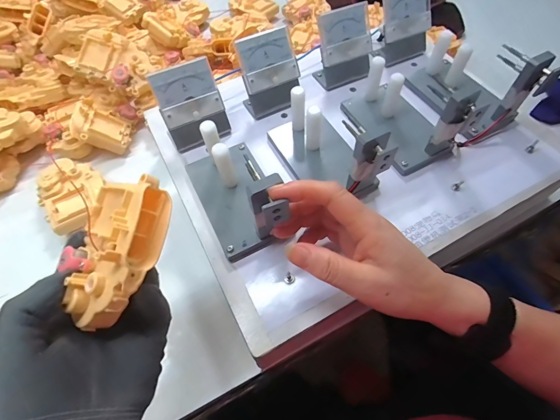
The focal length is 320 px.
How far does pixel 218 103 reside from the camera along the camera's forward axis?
35.0 cm

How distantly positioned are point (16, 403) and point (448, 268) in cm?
39.0

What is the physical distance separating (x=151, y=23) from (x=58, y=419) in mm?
532

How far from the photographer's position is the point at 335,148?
0.343m

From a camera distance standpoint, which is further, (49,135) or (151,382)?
(49,135)

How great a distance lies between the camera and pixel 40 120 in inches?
18.40

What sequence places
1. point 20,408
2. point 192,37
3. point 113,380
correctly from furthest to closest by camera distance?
point 192,37 → point 113,380 → point 20,408

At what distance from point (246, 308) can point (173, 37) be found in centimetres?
45.5

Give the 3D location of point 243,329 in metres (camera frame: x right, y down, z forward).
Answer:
(-0.029, 0.098, 0.264)

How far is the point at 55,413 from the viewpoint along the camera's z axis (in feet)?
0.573

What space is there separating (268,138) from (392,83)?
0.481ft

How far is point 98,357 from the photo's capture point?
20.9 centimetres

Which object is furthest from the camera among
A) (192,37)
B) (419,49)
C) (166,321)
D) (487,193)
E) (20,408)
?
(192,37)

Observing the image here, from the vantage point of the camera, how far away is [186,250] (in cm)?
37.7

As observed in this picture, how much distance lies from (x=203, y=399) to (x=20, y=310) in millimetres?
180

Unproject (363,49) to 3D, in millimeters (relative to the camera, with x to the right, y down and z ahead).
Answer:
(104, -198, 392)

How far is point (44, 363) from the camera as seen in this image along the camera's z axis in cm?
18.5

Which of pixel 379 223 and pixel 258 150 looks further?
pixel 258 150

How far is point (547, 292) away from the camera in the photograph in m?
0.779

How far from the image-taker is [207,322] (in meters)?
0.335

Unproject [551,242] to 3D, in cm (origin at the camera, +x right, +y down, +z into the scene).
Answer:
(78.8, 9.6, 89.9)

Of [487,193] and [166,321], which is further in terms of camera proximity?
[487,193]

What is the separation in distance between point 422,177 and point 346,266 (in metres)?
0.173
